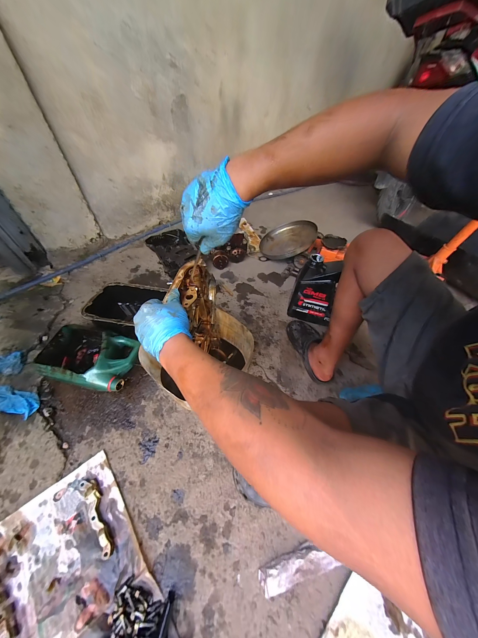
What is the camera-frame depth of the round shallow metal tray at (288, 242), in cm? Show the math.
Edge pixels: (260, 252), (317, 228)
Real span across the line of sight ≈ 35.7 cm
Span in the image = √((317 − 260)² + (252 − 228)²) = 62 px
Focal length ≈ 210 px
Distance = focal length × real span / span in the image = 210 × 35.7 / 62 = 120.9 cm
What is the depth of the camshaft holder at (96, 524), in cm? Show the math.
Edge pixels: (85, 479), (110, 556)
Real span across the line of sight ≈ 19.9 cm
Span in the image = √((110 − 85)² + (556 − 479)²) = 81 px
Distance = focal length × real span / span in the image = 210 × 19.9 / 81 = 51.6 cm
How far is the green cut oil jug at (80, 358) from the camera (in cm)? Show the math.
Edge pixels: (45, 345), (132, 368)
Real span across the line of sight ≈ 30.9 cm
Span in the image = √((132 − 45)² + (368 − 345)²) = 90 px
Distance = focal length × real span / span in the image = 210 × 30.9 / 90 = 72.1 cm
